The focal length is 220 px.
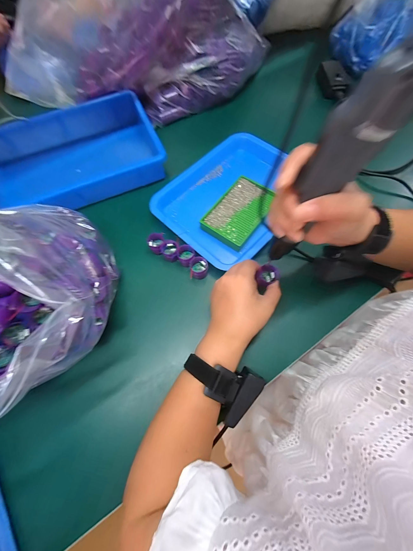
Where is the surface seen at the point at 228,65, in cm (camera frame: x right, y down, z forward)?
(5.0, -47.2, 49.2)

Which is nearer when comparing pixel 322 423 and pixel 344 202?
pixel 344 202

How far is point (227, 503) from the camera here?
0.189 meters

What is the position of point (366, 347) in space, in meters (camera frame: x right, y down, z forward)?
(0.187, 0.084, 0.256)

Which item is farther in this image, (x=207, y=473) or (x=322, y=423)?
(x=322, y=423)

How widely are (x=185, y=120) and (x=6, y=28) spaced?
54.8 cm

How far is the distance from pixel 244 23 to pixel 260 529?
84.2 centimetres

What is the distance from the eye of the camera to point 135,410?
0.311 m

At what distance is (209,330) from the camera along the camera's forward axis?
27.9 centimetres

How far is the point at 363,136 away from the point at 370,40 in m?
0.687

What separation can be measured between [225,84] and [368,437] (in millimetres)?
681

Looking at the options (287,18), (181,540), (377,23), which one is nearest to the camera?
(181,540)

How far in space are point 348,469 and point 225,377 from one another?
125 millimetres

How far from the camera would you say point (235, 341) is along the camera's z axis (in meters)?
0.265

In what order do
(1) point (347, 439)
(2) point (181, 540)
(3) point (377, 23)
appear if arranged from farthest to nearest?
(3) point (377, 23) > (1) point (347, 439) > (2) point (181, 540)

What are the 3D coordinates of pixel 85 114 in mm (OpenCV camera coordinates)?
(-281, -372, 506)

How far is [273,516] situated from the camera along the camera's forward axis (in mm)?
179

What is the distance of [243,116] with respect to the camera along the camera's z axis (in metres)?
0.732

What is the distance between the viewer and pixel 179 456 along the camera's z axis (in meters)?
0.218

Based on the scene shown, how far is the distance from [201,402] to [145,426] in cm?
12.2

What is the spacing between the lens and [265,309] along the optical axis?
282mm

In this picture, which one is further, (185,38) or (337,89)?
(337,89)

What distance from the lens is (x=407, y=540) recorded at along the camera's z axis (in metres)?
0.125
